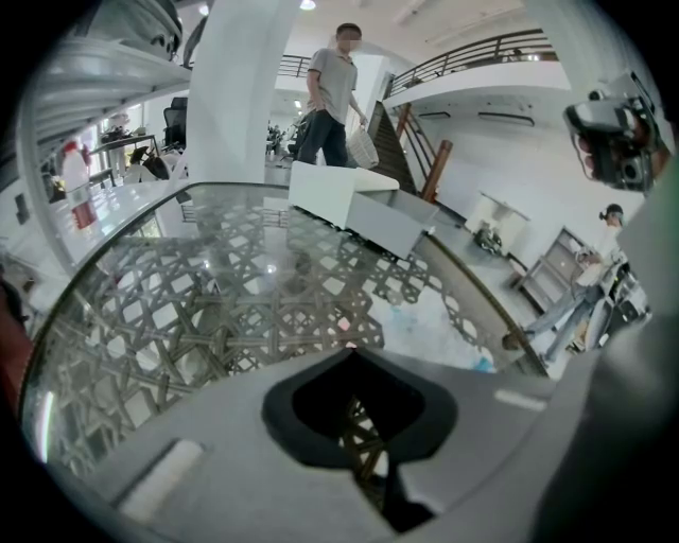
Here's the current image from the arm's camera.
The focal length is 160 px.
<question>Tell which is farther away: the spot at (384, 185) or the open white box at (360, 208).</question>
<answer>The spot at (384, 185).</answer>
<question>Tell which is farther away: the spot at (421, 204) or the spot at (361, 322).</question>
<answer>The spot at (421, 204).</answer>
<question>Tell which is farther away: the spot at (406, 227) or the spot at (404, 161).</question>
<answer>The spot at (404, 161).</answer>
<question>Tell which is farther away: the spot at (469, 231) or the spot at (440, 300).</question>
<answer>The spot at (469, 231).</answer>
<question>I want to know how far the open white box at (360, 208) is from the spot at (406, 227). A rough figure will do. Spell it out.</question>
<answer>Three inches.</answer>
